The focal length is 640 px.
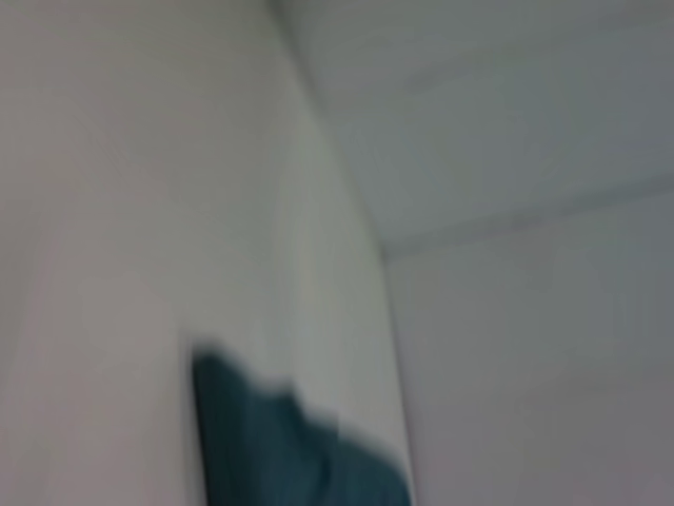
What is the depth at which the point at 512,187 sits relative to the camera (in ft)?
3.935

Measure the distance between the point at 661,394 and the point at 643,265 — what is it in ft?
0.757

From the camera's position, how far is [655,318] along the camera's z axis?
39.48 inches

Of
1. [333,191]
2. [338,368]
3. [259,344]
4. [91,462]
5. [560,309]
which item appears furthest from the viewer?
[560,309]

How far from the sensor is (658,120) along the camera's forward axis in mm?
1098

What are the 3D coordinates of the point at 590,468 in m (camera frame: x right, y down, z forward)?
(0.359, 0.292, 0.895)

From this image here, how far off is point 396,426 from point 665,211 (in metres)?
0.609

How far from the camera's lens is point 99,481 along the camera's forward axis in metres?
0.251

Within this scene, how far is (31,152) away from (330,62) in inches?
30.25

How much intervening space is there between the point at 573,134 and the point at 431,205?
0.276 m

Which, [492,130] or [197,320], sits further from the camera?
[492,130]

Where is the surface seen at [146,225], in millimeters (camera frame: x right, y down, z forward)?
(-98, -17, 344)

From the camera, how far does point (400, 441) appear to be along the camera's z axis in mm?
917

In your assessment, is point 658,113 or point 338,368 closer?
point 338,368

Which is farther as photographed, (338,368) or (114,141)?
(338,368)

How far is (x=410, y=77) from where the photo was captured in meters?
1.010

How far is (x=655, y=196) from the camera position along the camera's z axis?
1.132 m

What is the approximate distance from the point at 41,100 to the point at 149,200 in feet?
0.276

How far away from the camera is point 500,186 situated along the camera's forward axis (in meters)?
1.197

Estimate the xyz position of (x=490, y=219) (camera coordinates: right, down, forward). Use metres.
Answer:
(0.304, -0.071, 1.218)

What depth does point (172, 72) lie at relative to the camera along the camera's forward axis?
44.0cm

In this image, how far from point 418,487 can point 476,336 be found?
26.9 cm

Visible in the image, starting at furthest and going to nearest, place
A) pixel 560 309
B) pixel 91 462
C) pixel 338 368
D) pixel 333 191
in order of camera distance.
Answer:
pixel 560 309, pixel 333 191, pixel 338 368, pixel 91 462
